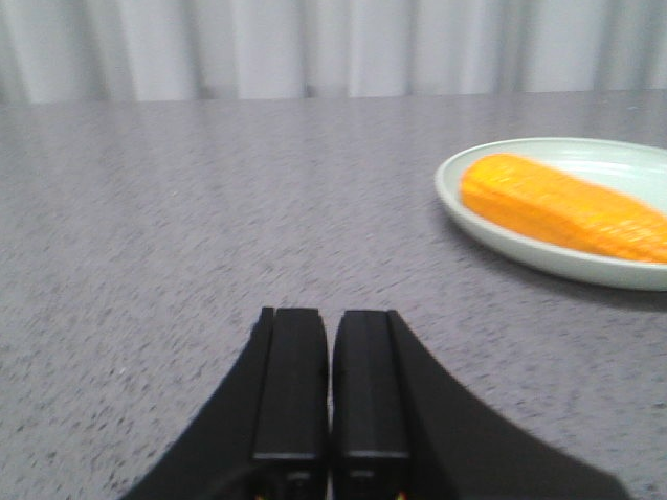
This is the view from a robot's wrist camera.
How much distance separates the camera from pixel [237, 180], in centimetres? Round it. The depth is 42 cm.
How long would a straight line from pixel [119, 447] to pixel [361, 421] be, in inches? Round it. Approximately 6 in.
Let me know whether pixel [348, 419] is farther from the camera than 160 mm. no
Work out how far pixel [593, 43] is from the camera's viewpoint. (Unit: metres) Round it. The depth is 0.64 m.
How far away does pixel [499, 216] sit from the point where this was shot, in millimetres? About 304 mm.
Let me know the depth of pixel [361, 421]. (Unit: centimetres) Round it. Its depth is about 8 cm.
